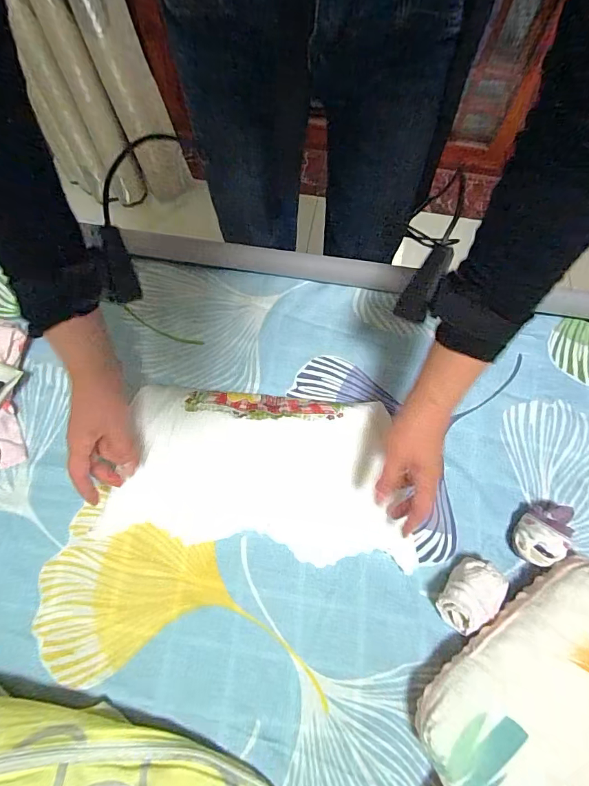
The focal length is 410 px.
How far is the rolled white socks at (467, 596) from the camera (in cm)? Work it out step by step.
Edges: (494, 567), (448, 625)
Physical size: about 8.0 cm
Size in the image = sqrt((494 - 448)^2 + (625 - 567)^2) = 74 px
Depth = focal length * physical size / size in the image = 410 * 8.0 / 74 = 44.3 cm
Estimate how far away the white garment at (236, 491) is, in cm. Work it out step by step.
Edges: (96, 523), (415, 551)
Physical size: about 37.0 cm
Size in the image = sqrt((415 - 96)^2 + (551 - 523)^2) = 320 px
Depth = focal length * physical size / size in the image = 410 * 37.0 / 320 = 47.4 cm
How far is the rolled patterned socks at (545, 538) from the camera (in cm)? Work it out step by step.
Edges: (542, 501), (542, 568)
Physical size: about 7.6 cm
Size in the image = 568 - 501 = 67 px
Depth = focal length * physical size / size in the image = 410 * 7.6 / 67 = 46.5 cm
